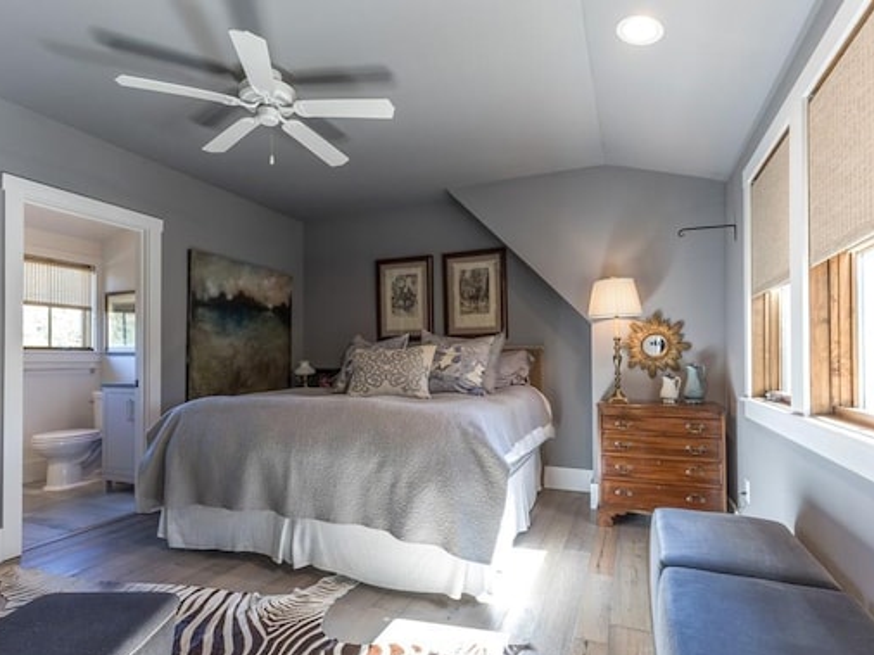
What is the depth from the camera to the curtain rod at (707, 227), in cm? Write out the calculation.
Edges: (677, 230), (738, 230)
Actual size across the line of sight ≈ 41.3 cm
Size in pixels = 738 − 677 = 61 px
Focal length ≈ 480 px
Depth = focal length × actual size / size in pixels = 480 × 41.3 / 61 = 325.0 cm
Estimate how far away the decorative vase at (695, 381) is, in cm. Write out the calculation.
Edges: (695, 364), (693, 402)
Actual size across the line of sight ≈ 24.7 cm
Size in pixels = √((695 − 693)² + (402 − 364)²) = 38 px
Depth = focal length × actual size / size in pixels = 480 × 24.7 / 38 = 312.0 cm
